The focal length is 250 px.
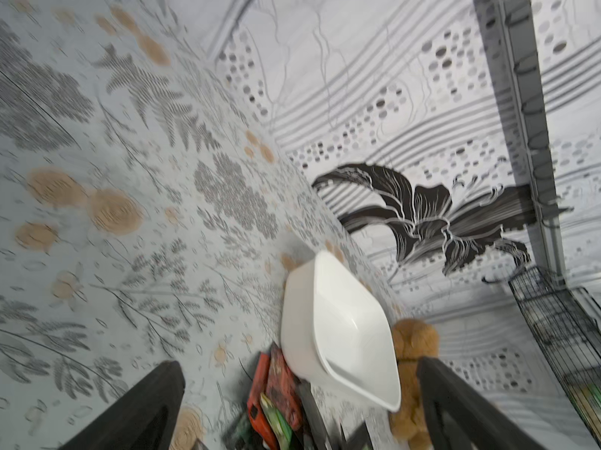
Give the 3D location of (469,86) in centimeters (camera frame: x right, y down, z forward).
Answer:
(29.9, -23.0, 45.8)

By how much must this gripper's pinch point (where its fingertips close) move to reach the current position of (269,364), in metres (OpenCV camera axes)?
(-0.033, 0.098, 0.191)

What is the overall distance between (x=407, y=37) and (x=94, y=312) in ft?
1.734

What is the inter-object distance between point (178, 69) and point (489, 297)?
102.3cm

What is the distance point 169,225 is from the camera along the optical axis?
258 millimetres

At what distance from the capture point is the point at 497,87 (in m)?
0.455

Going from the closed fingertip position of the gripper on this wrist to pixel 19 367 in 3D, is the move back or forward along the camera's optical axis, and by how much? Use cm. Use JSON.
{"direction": "forward", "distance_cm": 4.9}

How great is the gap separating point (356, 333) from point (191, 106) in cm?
46.3

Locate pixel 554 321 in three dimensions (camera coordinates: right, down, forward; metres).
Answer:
(0.663, 0.237, 0.672)

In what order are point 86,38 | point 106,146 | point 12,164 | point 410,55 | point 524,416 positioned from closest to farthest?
point 12,164, point 106,146, point 86,38, point 410,55, point 524,416

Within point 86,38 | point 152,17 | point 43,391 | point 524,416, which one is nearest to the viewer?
point 43,391

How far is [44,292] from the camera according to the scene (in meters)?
0.164

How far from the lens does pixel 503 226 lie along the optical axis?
66.3cm

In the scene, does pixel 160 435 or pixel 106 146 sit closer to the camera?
pixel 160 435

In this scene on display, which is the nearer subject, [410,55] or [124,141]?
[124,141]

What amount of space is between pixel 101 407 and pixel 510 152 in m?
0.722

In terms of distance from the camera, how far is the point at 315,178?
0.591m

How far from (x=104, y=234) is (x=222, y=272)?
0.120 meters

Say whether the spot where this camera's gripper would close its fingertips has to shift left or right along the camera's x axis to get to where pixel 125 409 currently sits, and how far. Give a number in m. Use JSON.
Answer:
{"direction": "left", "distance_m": 0.045}

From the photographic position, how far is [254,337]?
293 millimetres

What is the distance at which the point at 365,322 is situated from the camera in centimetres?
48.8

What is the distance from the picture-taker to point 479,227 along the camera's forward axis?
670 millimetres

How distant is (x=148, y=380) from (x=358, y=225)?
0.636 meters

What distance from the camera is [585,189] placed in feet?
1.826

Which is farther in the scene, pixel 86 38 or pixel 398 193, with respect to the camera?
pixel 398 193

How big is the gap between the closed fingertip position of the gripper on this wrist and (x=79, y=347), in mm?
167

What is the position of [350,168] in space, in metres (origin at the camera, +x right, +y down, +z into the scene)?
(0.112, -0.117, 0.573)
